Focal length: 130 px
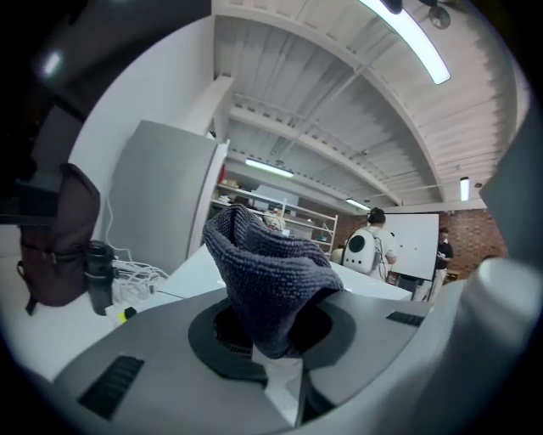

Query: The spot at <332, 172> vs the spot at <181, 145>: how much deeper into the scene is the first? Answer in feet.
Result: 8.8
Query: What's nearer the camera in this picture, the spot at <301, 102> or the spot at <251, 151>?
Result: spot at <301, 102>
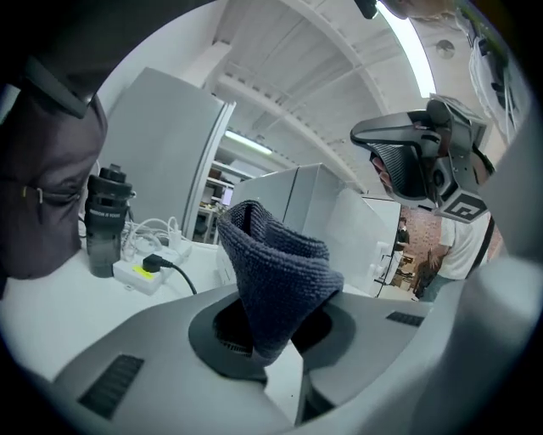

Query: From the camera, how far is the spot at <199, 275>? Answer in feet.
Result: 1.0
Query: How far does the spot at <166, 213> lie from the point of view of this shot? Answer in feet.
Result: 1.7
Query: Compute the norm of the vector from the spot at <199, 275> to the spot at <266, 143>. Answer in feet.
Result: 12.8
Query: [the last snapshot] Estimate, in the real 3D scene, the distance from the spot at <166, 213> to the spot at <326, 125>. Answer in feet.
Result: 9.5
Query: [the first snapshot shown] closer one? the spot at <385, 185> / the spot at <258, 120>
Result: spot at <258, 120>
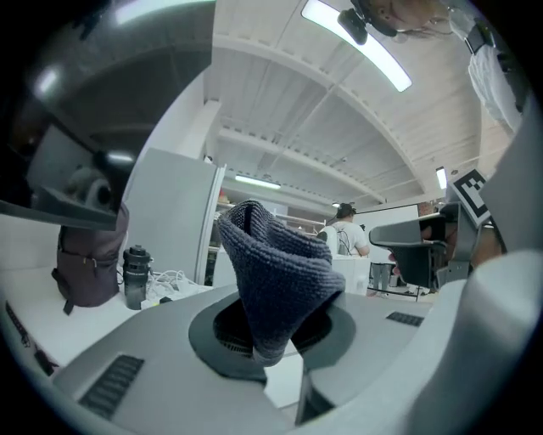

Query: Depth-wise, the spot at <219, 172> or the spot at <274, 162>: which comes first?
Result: spot at <219, 172>
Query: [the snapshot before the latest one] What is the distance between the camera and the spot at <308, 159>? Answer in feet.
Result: 12.3
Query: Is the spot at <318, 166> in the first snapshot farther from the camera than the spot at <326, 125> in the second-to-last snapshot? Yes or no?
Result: Yes
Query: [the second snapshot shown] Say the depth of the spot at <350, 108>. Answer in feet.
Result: 4.9
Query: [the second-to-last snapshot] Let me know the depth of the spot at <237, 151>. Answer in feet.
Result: 11.8
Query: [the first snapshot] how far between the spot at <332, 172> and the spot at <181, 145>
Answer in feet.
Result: 11.8
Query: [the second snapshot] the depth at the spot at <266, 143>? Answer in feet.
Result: 11.3
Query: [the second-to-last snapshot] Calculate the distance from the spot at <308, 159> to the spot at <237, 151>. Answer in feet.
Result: 7.3
